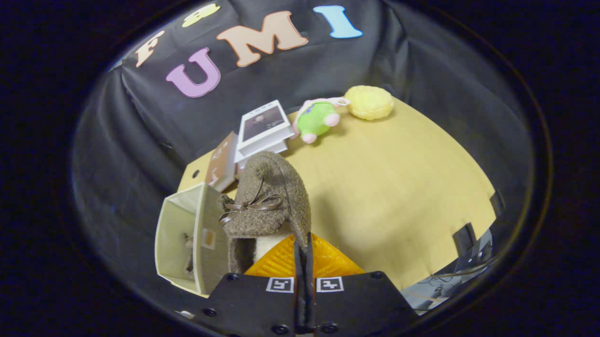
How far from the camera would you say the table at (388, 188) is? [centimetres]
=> The depth is 32.9 centimetres.
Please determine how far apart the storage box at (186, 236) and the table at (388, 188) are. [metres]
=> Roughly 0.568 metres in a straight line.
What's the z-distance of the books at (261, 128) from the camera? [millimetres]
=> 462 millimetres.
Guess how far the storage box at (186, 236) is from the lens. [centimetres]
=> It's 32.8 centimetres away.
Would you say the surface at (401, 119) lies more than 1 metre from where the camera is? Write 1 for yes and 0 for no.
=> 0
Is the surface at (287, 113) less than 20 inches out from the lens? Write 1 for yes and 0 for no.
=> 0
